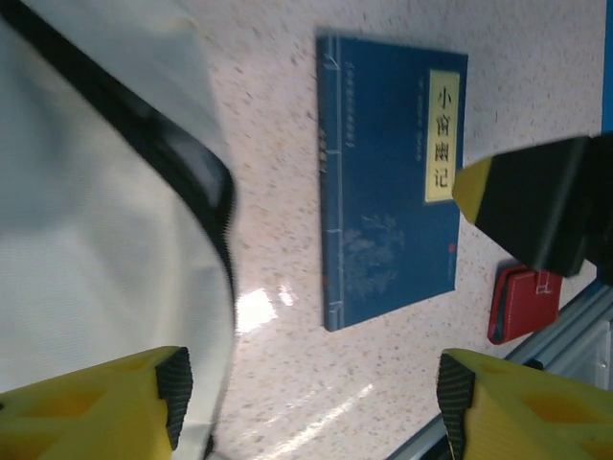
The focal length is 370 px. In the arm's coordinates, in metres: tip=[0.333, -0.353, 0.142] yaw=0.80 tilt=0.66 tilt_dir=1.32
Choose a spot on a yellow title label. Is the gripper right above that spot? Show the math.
Yellow title label: pixel (441, 139)
Going straight down, the gripper lands at: (202, 280)
Gap right in the picture ≈ 0.186 m
Gap up in the picture ≈ 0.069 m
Picture right, in the arm's axes = (cos(yaw), sin(yaw)) = (cos(0.80), sin(0.80)) = (0.697, 0.717)
Picture up, in the arm's axes = (-sin(yaw), cos(yaw)) = (-0.717, 0.697)
Move = gap right * picture right + gap up * picture up = 0.186 * (0.697, 0.717) + 0.069 * (-0.717, 0.697) = (0.080, 0.181) m
Target = tip + move = (0.333, -0.353) + (0.080, 0.181) = (0.413, -0.172) m
Distance to move = sqrt(0.080^2 + 0.181^2) = 0.198 m
Lined up (within 0.02 m)? 0.198 >= 0.02, so no
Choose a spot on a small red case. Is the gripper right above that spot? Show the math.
Small red case: pixel (522, 302)
Going straight down, the gripper lands at: (202, 280)
Gap right in the picture ≈ 0.318 m
Gap up in the picture ≈ -0.080 m
Picture right, in the arm's axes = (cos(yaw), sin(yaw)) = (cos(0.80), sin(0.80)) = (0.697, 0.717)
Picture up, in the arm's axes = (-sin(yaw), cos(yaw)) = (-0.717, 0.697)
Move = gap right * picture right + gap up * picture up = 0.318 * (0.697, 0.717) + (-0.080) * (-0.717, 0.697) = (0.279, 0.172) m
Target = tip + move = (0.333, -0.353) + (0.279, 0.172) = (0.612, -0.181) m
Distance to move = sqrt(0.279^2 + 0.172^2) = 0.328 m
Lined up (within 0.02 m)? 0.328 >= 0.02, so no
